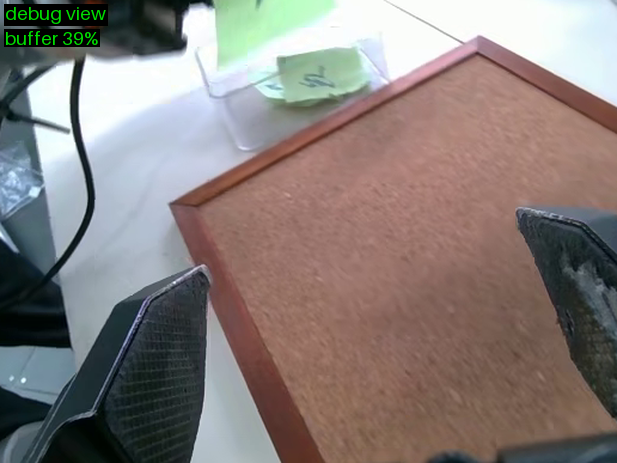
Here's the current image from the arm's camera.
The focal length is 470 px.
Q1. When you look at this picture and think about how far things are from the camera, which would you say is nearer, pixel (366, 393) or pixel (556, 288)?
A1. Pixel (556, 288)

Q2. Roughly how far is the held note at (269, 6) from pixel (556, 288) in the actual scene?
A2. ~14.7 centimetres

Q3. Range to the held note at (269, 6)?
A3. ~18.0 centimetres

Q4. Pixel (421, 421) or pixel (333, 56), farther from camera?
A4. Pixel (333, 56)

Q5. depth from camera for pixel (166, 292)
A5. ~8.5 centimetres

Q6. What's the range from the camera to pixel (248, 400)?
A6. ~25.2 centimetres

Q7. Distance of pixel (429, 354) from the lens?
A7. ~23.9 centimetres

